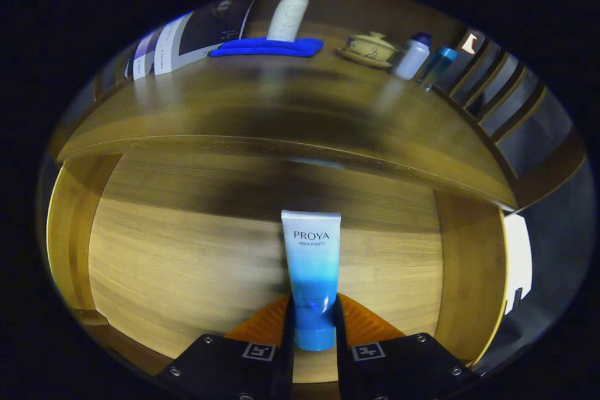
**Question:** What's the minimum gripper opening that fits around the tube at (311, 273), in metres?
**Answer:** 0.033

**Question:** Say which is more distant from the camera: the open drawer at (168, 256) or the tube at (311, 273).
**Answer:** open drawer

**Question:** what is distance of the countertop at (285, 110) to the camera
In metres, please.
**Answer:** 0.092

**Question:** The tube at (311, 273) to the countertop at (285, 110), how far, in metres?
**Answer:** 0.116

